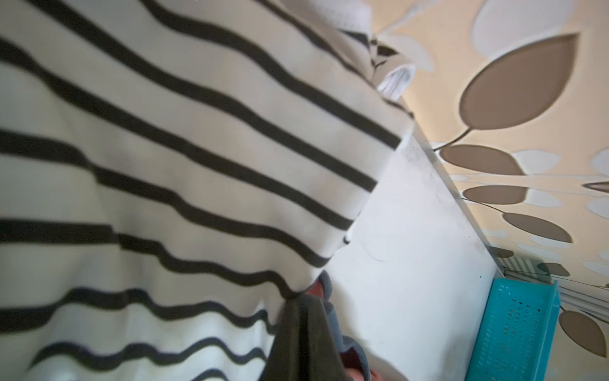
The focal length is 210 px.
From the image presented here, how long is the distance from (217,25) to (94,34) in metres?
0.034

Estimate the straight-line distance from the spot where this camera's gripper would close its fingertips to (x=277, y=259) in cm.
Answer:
2.4

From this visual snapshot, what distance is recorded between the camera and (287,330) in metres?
0.072

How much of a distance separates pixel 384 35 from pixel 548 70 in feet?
0.444

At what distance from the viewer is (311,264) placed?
96 mm

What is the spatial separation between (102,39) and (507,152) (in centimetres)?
37.8

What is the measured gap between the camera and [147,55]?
68 mm

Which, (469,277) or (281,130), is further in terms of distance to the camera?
(469,277)

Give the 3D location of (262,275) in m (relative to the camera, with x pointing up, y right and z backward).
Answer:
(-0.036, -0.018, -0.095)

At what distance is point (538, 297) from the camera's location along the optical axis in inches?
18.70

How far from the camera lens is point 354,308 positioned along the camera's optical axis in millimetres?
239

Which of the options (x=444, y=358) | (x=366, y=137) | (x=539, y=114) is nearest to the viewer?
(x=366, y=137)

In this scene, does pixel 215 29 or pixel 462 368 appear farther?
pixel 462 368

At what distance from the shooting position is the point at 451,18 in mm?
172

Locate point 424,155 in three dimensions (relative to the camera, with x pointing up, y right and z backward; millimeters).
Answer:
(42, 160, -281)

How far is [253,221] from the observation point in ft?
0.289

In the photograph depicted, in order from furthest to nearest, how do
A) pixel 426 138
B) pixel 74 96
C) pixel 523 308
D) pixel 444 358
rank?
1. pixel 523 308
2. pixel 444 358
3. pixel 426 138
4. pixel 74 96

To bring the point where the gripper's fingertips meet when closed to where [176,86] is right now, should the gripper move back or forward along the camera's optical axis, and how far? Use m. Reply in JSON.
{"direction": "back", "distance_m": 0.022}

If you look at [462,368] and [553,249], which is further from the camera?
[462,368]

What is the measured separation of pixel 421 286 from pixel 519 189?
0.664ft

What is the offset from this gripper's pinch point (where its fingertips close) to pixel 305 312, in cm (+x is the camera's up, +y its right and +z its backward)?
(0.6, 0.1, 1.0)

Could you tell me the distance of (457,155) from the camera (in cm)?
31.5

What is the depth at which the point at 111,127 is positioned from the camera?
6.7cm

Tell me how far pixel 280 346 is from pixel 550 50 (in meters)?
0.261

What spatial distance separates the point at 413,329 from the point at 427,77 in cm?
33.2

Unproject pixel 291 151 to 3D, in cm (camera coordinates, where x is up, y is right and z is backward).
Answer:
(1.5, -0.5, -8.8)

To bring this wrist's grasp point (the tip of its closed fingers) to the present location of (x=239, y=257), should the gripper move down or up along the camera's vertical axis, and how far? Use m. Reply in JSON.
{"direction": "up", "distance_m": 0.024}
